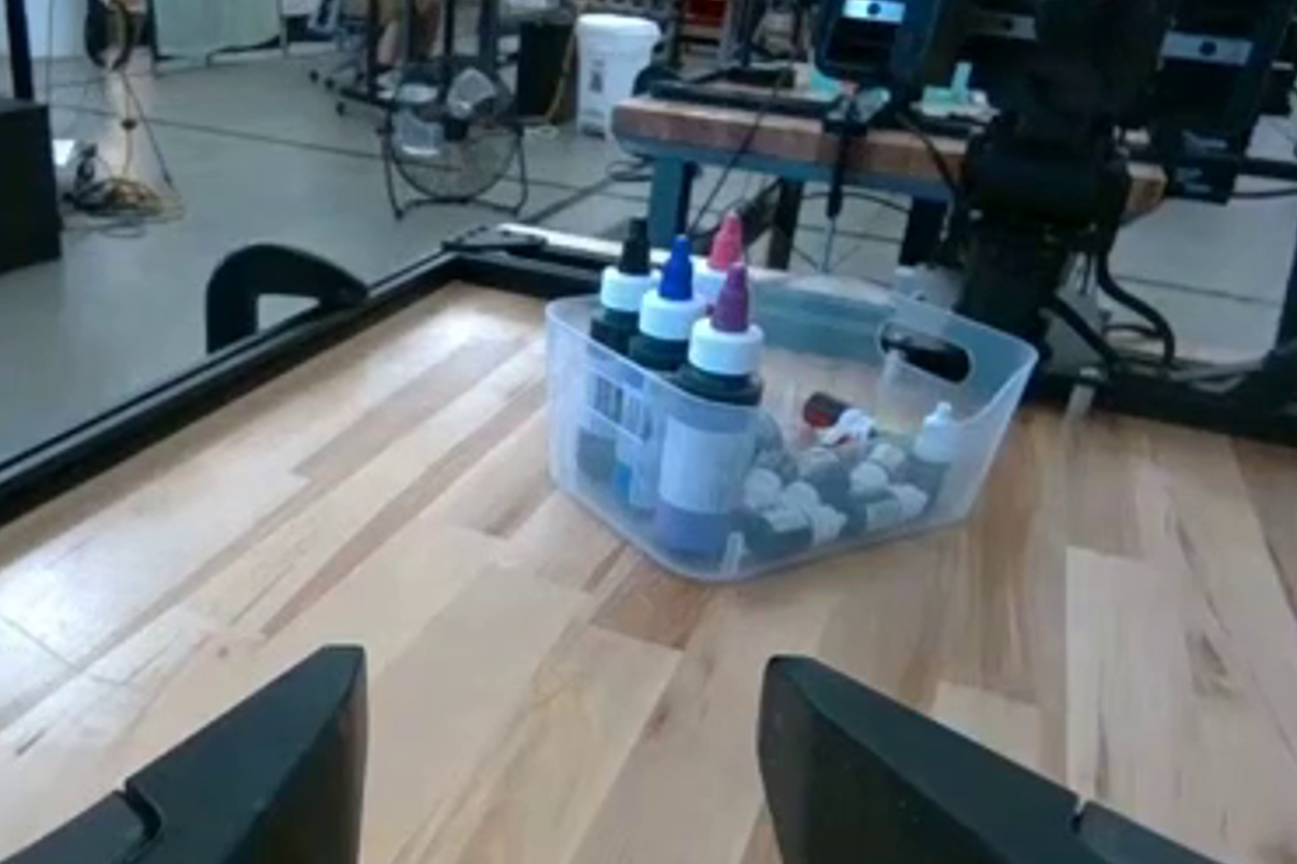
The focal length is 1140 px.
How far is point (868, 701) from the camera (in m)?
0.092
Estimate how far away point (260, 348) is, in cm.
63.8
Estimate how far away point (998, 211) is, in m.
0.659
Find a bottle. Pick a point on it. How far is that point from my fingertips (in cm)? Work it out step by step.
Where the fingertips would meet: at (588, 711), depth ≈ 11.0 cm
Bottle: at (665, 309), depth ≈ 47.0 cm
Forward = object depth - fingertip depth = 47.0 - 11.0 = 36.0 cm
Right of the fingertips ≈ 6.6 cm
Down from the fingertips ≈ -10.3 cm
Total distance = √(forward² + right² + down²) = √(36.0² + 6.6² + (-10.3)²) = 38.0 cm
